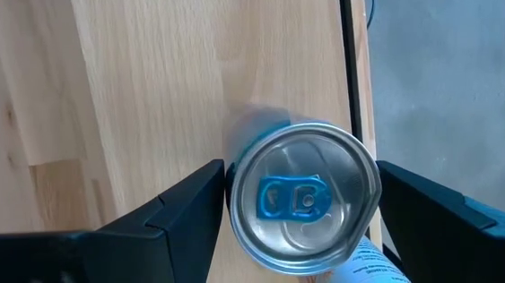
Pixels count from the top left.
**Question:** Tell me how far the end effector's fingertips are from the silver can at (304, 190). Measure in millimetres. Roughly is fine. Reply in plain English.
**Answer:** Distance from the fingertips to the silver can at (304, 190): 14 millimeters.

